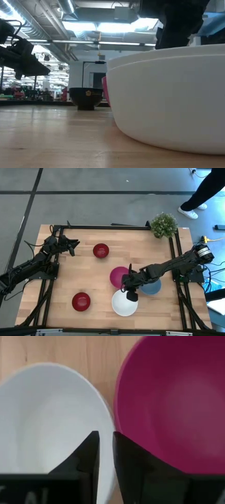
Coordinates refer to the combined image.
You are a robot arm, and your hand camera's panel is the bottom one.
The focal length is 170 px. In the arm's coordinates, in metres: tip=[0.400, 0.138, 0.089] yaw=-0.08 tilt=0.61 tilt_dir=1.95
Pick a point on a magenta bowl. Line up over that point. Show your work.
Magenta bowl: at (186, 396)
Spot straight below the gripper: (124, 440)
Offset right in the image ≈ 0.068 m
Offset up in the image ≈ 0.047 m
Image right, in the arm's axes = (cos(yaw), sin(yaw)) = (cos(-0.08), sin(-0.08)) = (0.997, -0.080)
Image up, in the arm's axes = (-sin(yaw), cos(yaw)) = (0.080, 0.997)
Move = offset right × image right + offset up × image up = 0.068 × (0.997, -0.080) + 0.047 × (0.080, 0.997) = (0.072, 0.041) m
Target = tip + move = (0.400, 0.138) + (0.072, 0.041) = (0.472, 0.179) m
Length of the move = √(0.072² + 0.041²) = 0.083 m
Lined up to begin with (within 0.02 m)? 0.083 ≥ 0.02, so no
